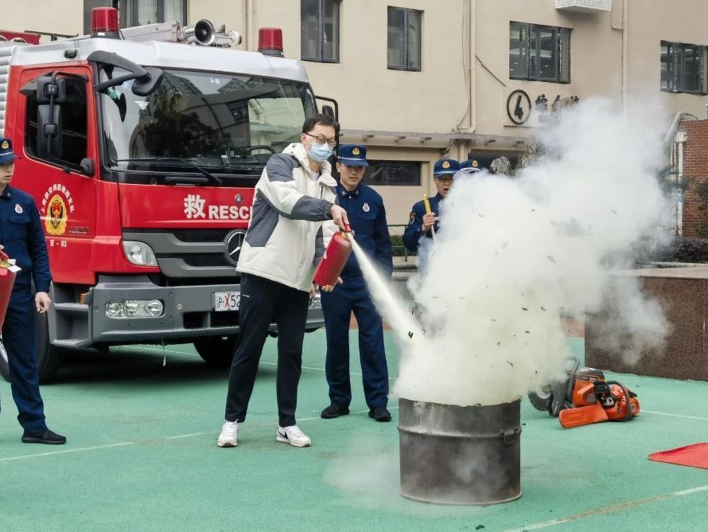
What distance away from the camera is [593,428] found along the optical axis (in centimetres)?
863

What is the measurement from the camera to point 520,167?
729 cm

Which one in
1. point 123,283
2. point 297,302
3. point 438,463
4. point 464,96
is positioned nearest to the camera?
point 438,463

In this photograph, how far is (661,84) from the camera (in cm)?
3080

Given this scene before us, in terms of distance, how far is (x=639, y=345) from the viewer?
11.7 m

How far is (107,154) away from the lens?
1021 cm

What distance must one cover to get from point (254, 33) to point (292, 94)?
12531mm

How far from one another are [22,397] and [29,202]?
135 cm

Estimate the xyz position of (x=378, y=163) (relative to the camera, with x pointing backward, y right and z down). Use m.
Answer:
(-26.14, 0.54, -2.28)

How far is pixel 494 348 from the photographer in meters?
6.19

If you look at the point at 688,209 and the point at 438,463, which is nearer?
the point at 438,463

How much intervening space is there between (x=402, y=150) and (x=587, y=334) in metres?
14.8

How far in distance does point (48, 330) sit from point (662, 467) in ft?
19.9

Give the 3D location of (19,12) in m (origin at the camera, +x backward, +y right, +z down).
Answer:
(-20.61, -5.86, -4.44)

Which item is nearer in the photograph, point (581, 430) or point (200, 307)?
point (581, 430)

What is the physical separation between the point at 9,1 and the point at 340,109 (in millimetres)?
7772

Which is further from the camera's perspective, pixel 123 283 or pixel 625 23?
pixel 625 23

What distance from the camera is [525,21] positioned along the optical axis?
28.4m

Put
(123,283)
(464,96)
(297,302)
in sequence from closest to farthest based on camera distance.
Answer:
(297,302) < (123,283) < (464,96)

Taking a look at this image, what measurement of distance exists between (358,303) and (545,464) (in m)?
2.32

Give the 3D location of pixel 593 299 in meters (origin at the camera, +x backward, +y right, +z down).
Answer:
(-7.08, 1.46, 0.20)

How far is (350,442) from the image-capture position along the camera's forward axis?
8.13 m

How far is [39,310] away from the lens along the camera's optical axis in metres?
7.74
